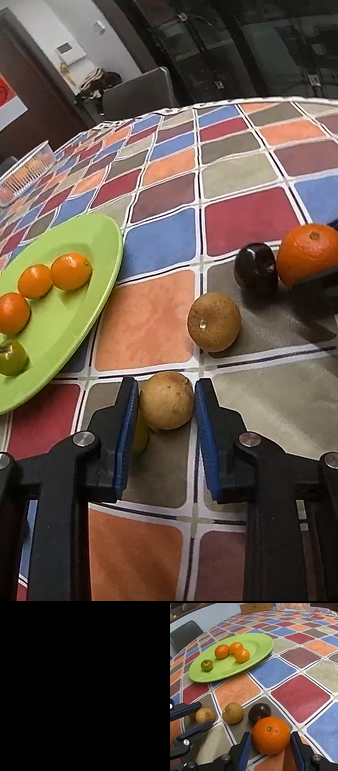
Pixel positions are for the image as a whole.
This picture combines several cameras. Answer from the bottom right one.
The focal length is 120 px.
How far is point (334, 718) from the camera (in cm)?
13.8
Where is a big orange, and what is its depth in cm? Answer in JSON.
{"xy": [271, 734], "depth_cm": 10.6}
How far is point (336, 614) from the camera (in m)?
0.535
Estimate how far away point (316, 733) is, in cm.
13.1
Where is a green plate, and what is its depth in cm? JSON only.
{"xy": [257, 646], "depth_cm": 26.8}
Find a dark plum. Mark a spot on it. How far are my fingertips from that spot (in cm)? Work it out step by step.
Where the fingertips would meet: at (272, 735), depth ≈ 12.9 cm
Dark plum: at (260, 712), depth ≈ 13.3 cm
Forward = object depth - fingertip depth = 13.3 - 12.9 = 0.4 cm
Right of the fingertips ≈ -1.3 cm
Down from the fingertips ≈ -2.6 cm
Straight-line distance = √(forward² + right² + down²) = √(0.4² + (-1.3)² + (-2.6)²) = 2.9 cm
